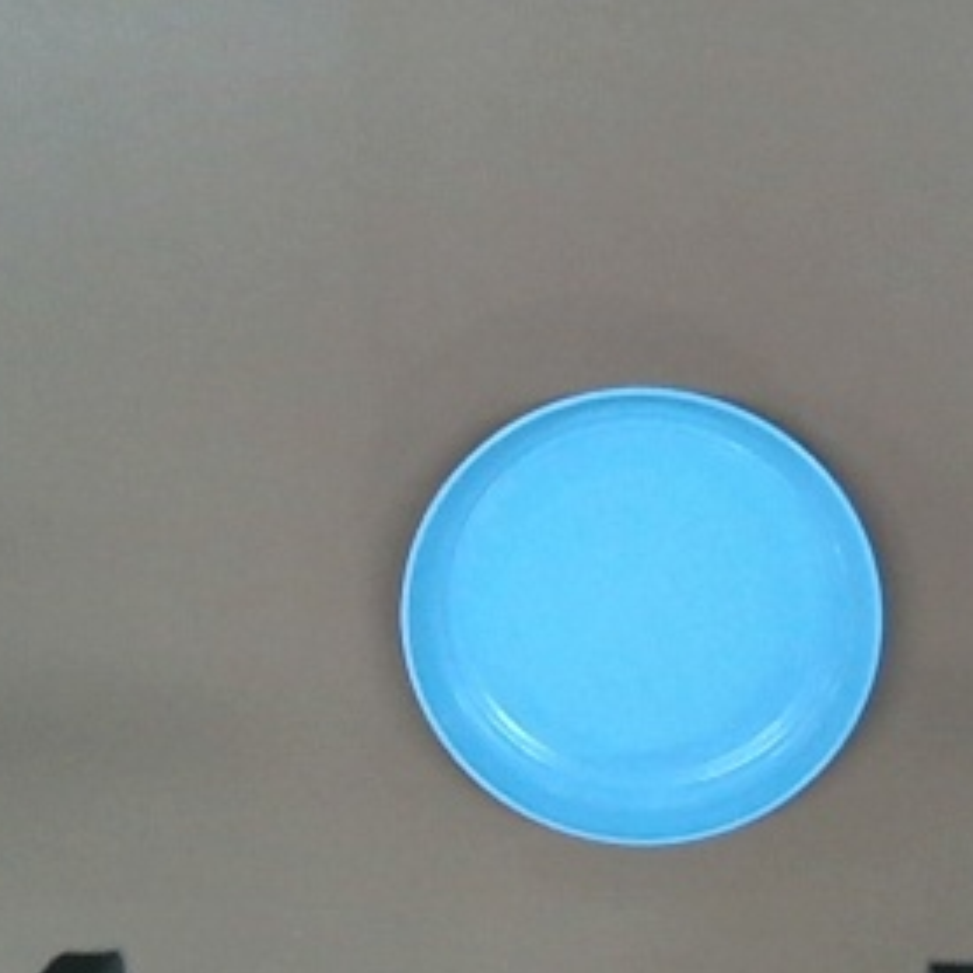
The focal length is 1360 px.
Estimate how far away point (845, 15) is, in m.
0.524
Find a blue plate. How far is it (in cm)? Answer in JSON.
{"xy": [638, 586], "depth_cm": 57.9}
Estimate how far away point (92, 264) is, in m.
0.557
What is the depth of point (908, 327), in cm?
55.3
